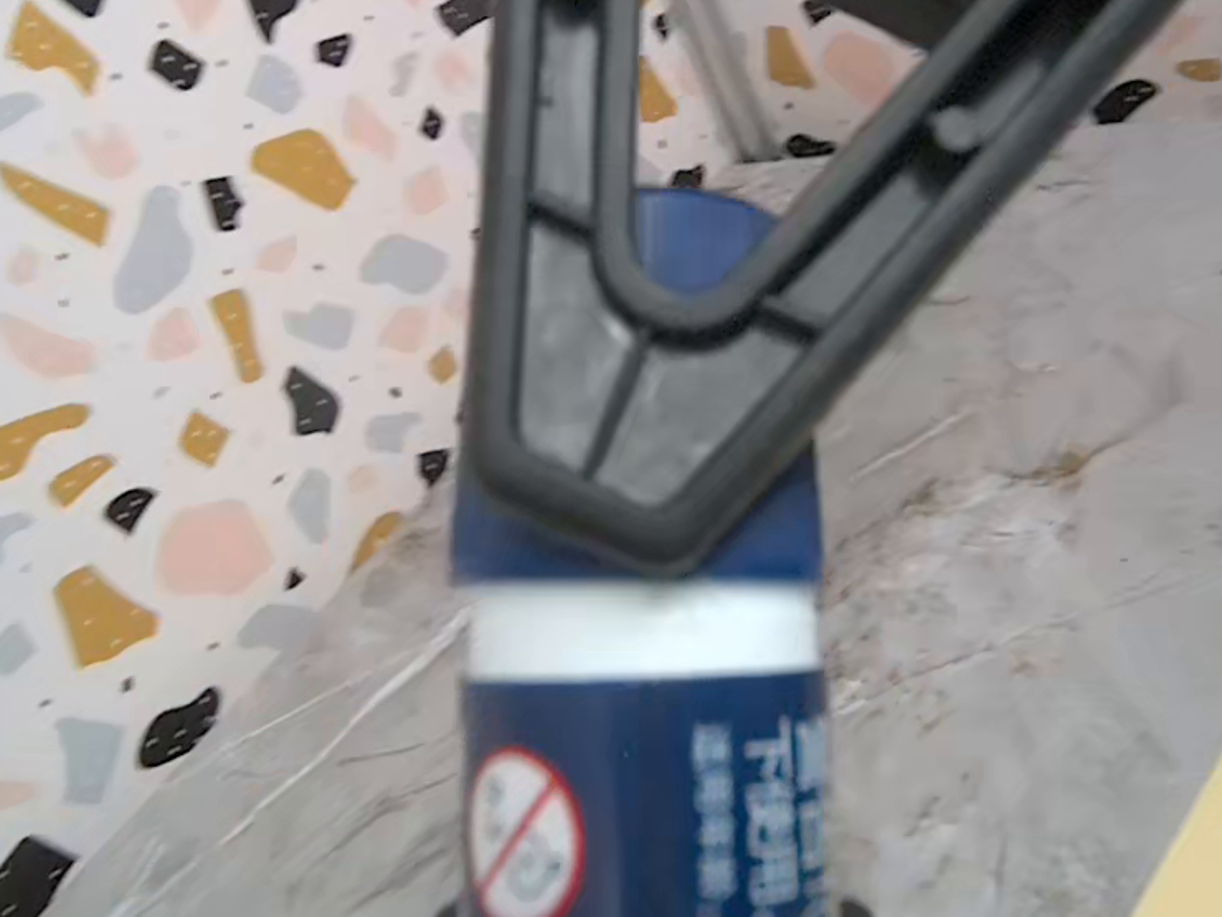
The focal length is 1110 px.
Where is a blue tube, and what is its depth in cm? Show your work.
Position in the image: (638, 901)
Edges: (466, 883), (829, 869)
Apparent span = √((829 - 466)² + (883 - 869)²) = 363 px
Real span ≈ 2.3 cm
Depth = focal length · real span / apparent span = 1110 · 2.3 / 363 = 7.0 cm
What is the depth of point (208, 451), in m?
0.606
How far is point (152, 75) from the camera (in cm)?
58.0
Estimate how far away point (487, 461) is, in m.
0.067
